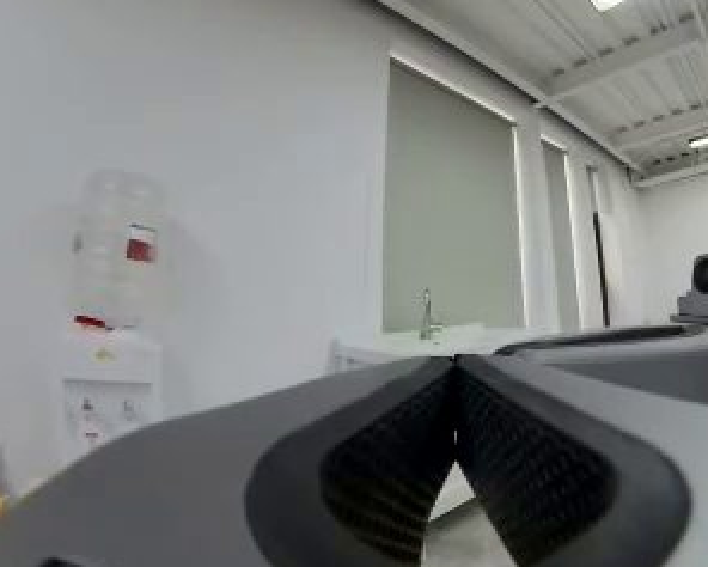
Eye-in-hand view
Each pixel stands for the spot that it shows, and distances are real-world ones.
The straight-line distance between pixel (154, 173) and pixel (455, 324) is one hundred eighty-two centimetres.
Looking at pixel (364, 20) and pixel (591, 175), the camera sits closer to pixel (364, 20).
The estimated depth of pixel (455, 324) from the camera is two hundred twenty-nine centimetres.
